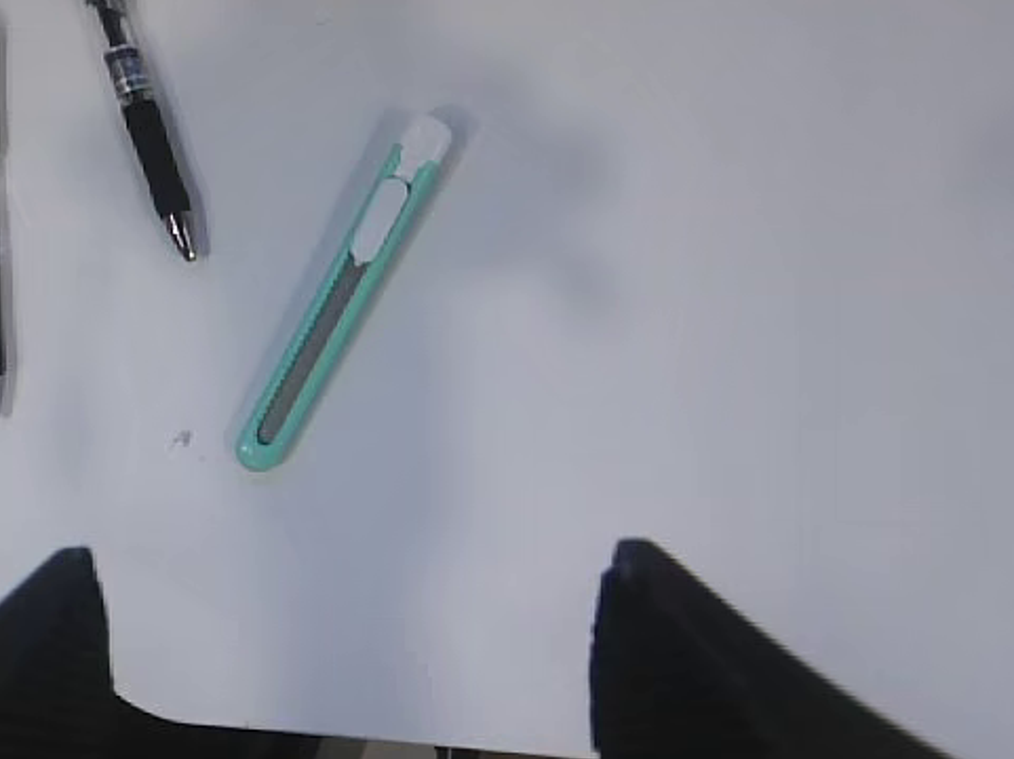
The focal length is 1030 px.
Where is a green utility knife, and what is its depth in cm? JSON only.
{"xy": [407, 176], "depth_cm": 32.7}
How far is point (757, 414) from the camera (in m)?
0.33
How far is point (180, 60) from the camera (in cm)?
34.7
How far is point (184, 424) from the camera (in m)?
0.35
